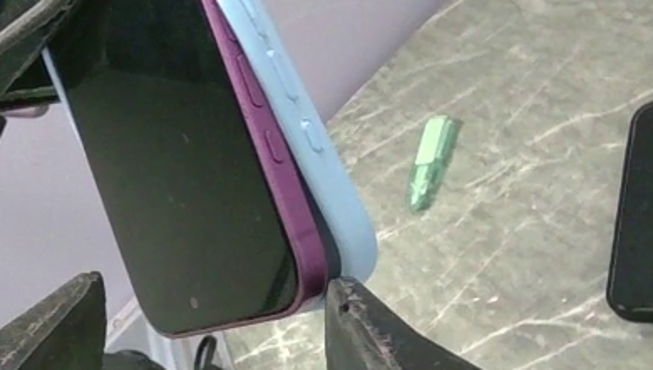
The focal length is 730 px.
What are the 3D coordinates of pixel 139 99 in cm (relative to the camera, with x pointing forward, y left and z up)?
(17.7, 4.7, 2.1)

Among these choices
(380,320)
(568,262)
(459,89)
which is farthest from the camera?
(459,89)

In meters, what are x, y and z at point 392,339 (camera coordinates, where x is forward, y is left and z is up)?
(0.104, -0.009, -0.022)

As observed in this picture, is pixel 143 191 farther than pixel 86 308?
Yes

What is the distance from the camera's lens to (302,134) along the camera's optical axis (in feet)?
0.486

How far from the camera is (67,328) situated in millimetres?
110

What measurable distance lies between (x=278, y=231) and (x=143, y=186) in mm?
52

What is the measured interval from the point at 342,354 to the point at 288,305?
41 millimetres

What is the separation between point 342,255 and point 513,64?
508mm

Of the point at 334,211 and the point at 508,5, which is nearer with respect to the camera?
the point at 334,211

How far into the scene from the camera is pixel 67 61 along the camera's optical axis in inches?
7.69

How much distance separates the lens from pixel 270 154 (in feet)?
0.483

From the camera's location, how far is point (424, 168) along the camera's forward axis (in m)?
0.603

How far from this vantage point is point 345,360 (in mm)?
112

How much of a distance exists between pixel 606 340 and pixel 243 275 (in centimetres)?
33.0

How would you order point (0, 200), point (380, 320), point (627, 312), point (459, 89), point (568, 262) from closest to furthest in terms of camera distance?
point (380, 320)
point (627, 312)
point (568, 262)
point (459, 89)
point (0, 200)

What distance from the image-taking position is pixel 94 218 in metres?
0.750

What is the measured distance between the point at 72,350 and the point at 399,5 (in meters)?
0.672

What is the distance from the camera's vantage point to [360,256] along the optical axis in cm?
15.1

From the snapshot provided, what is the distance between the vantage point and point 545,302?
18.63 inches

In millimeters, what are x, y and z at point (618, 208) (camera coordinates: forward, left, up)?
(463, -175, -15)

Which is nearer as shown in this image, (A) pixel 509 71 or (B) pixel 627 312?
(B) pixel 627 312

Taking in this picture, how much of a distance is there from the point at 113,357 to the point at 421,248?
245mm
